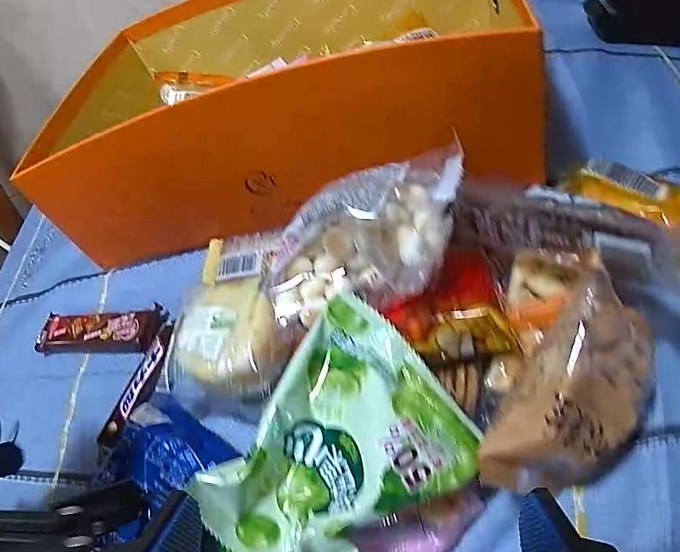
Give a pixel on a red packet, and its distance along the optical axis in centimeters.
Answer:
(455, 318), 18.8 centimeters

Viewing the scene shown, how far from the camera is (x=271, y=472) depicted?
0.175 m

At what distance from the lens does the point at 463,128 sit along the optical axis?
24.1cm

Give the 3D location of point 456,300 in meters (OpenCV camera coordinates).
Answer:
(0.046, 0.009, 0.192)

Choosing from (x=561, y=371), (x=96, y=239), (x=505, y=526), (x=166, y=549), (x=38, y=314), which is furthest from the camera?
(x=38, y=314)

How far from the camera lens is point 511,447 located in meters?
0.153

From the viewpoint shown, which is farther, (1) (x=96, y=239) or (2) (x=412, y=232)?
(1) (x=96, y=239)

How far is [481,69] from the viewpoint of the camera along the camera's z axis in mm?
211

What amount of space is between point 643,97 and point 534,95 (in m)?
0.172

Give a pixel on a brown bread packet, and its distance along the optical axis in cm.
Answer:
(582, 397), 15.2 cm

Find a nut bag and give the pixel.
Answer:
(368, 239)

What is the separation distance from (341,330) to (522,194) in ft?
0.310

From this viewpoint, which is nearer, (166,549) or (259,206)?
(166,549)

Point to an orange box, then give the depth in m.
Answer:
(360,143), 0.255 m

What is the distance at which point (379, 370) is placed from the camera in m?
0.184

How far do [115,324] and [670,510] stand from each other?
339 millimetres

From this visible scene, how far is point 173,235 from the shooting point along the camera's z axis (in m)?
0.329

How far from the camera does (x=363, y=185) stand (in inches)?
8.01

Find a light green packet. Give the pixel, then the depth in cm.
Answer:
(344, 461), 16.8 cm

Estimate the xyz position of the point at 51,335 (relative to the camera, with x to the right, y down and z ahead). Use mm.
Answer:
(-222, 36, 328)

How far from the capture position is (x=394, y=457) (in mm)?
158

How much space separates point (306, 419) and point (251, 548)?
5.6cm
